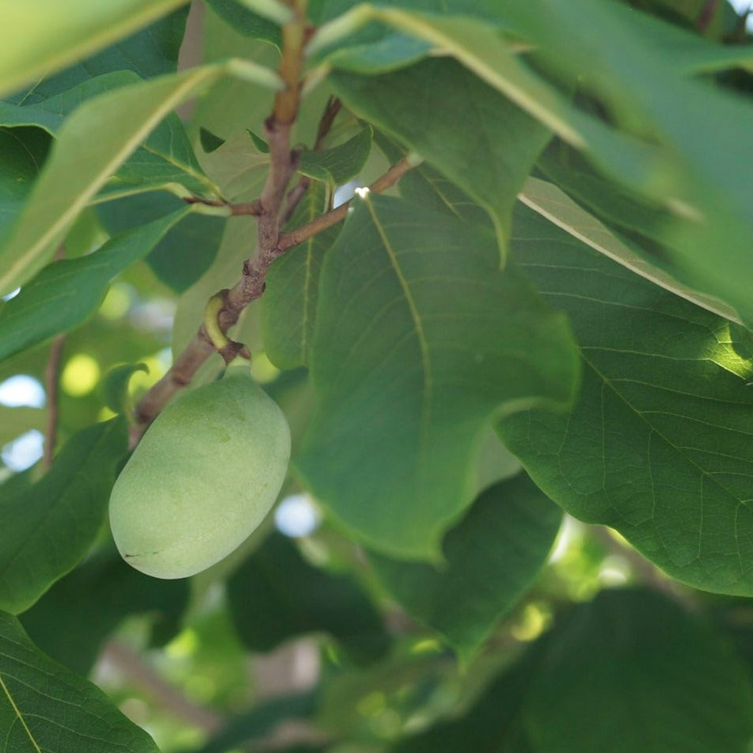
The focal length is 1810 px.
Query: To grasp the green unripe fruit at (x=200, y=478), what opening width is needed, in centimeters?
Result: About 5.4 cm
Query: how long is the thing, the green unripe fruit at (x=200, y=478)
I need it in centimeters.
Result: About 8.2 cm
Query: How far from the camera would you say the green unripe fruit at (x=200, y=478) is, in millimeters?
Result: About 672 mm
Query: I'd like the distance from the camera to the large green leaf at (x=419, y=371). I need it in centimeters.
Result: About 59.3 cm
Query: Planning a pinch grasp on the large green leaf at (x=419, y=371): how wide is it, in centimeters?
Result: About 11.1 cm
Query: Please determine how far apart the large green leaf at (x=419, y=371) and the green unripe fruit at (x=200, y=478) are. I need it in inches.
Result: About 4.4 in
